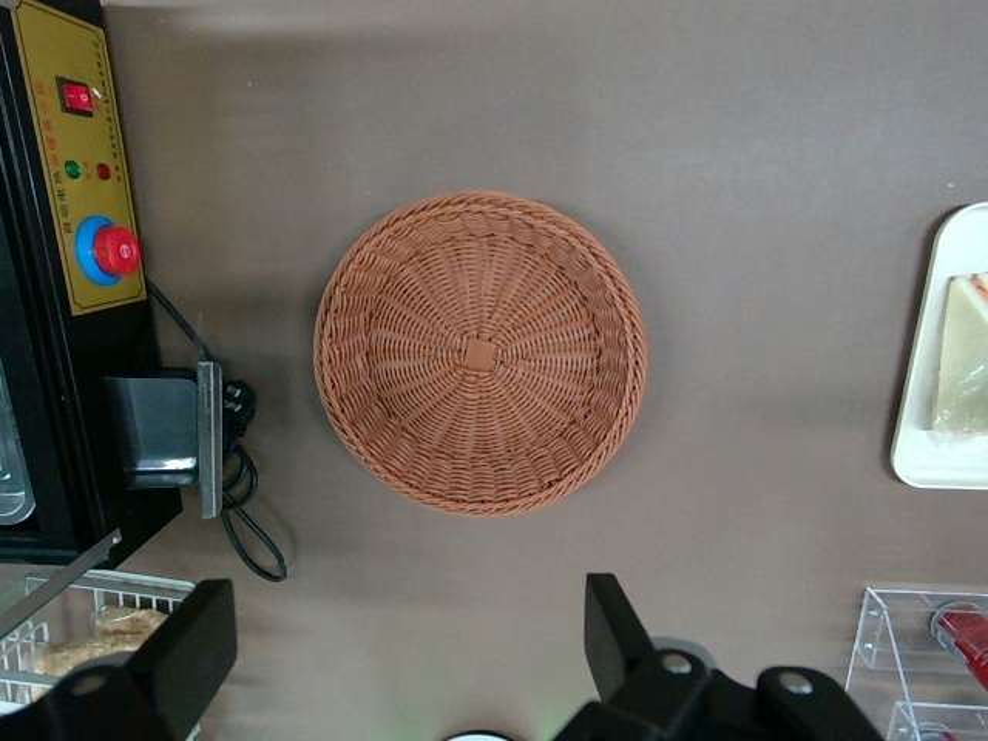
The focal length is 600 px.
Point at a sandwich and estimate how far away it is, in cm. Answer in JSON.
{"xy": [960, 355], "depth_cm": 54.7}
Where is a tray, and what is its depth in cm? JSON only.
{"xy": [928, 448], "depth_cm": 57.5}
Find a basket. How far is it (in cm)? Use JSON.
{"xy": [479, 352], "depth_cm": 56.8}
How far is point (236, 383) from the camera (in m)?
0.60
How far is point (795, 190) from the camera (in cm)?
52.2
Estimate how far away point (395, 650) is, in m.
0.69
